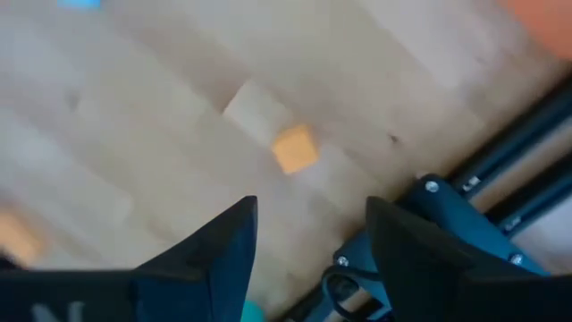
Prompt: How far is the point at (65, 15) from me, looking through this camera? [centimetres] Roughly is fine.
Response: I'd say 25 cm.

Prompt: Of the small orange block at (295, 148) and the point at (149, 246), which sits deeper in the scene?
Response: The point at (149, 246) is further.

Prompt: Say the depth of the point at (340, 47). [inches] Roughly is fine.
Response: 9 in from the camera.

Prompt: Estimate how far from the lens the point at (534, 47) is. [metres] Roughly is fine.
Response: Depth: 0.22 m.

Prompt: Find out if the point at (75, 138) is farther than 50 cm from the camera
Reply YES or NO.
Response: NO

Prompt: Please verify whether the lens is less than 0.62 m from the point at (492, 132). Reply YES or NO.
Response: YES

